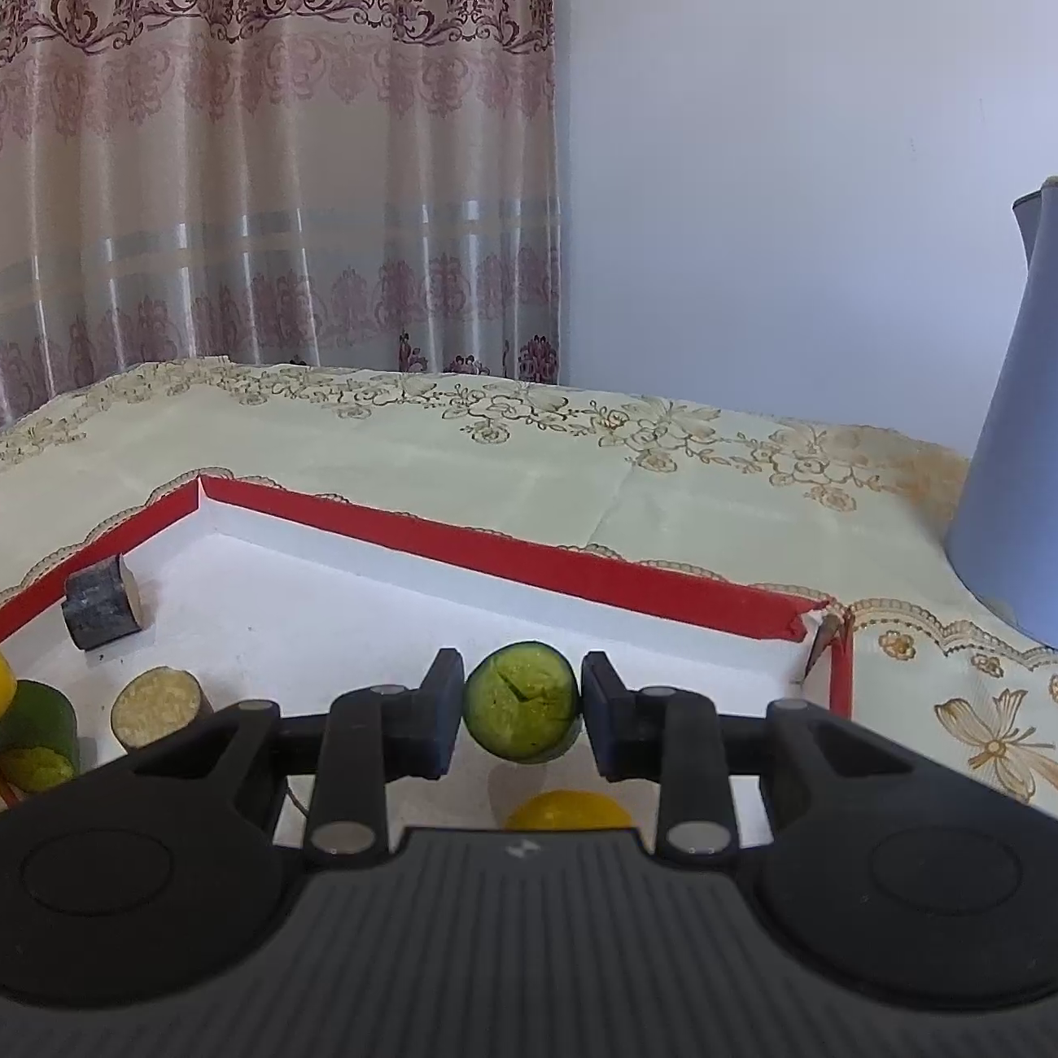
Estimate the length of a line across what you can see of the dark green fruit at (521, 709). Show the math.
Physical size ≈ 2.8 cm
Opposite edges: (521, 642), (521, 762)
Size in pixels = 762 − 642 = 120 px
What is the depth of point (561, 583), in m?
0.236
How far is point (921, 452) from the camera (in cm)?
41.0
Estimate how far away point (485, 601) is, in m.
0.251
